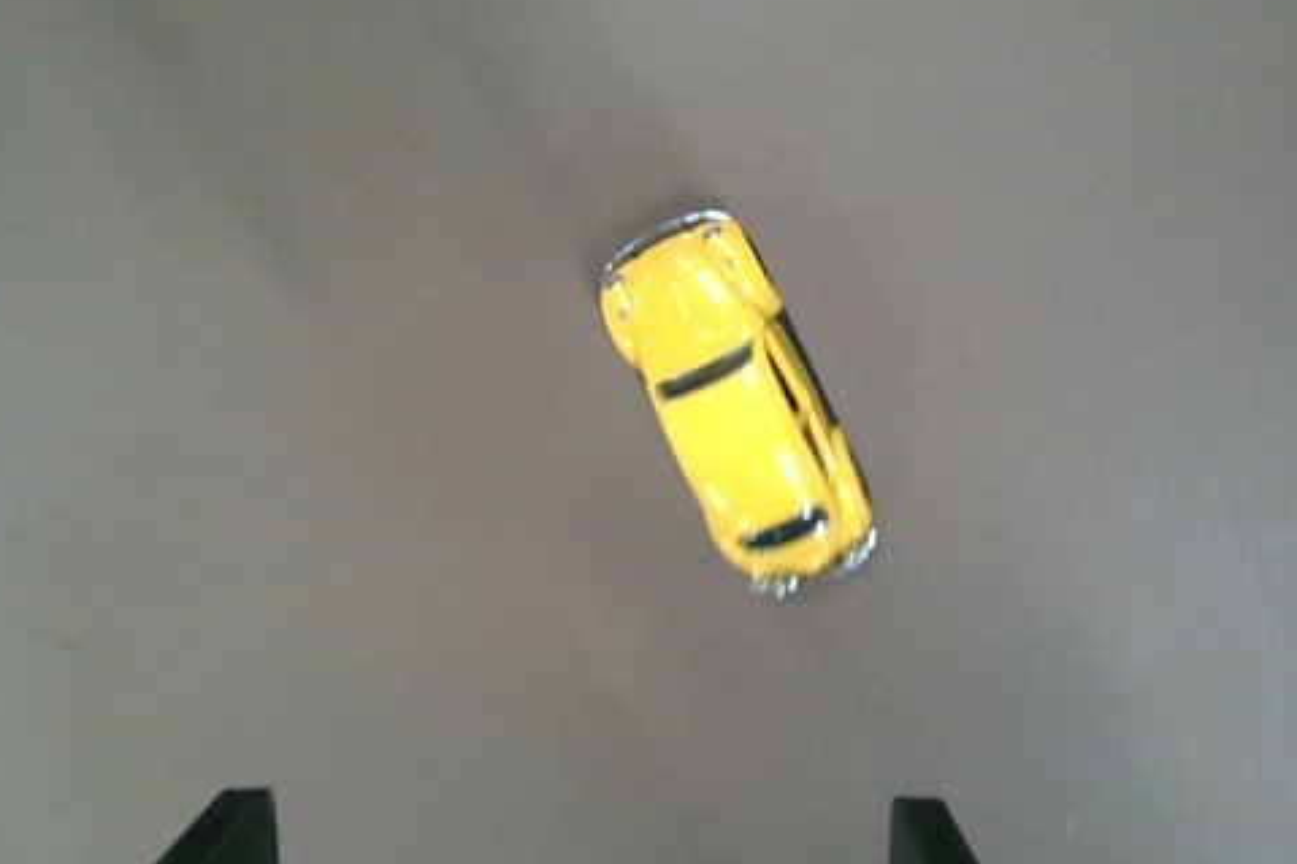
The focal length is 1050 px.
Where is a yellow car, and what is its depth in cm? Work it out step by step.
Location: (694, 312)
Endpoints: (654, 231), (824, 573)
Apparent span = √((824 - 654)² + (573 - 231)²) = 382 px
Actual span ≈ 10.9 cm
Depth = focal length · actual span / apparent span = 1050 · 10.9 / 382 = 30.0 cm
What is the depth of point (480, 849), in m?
0.370
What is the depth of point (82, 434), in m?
0.357
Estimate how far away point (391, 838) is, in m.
0.376
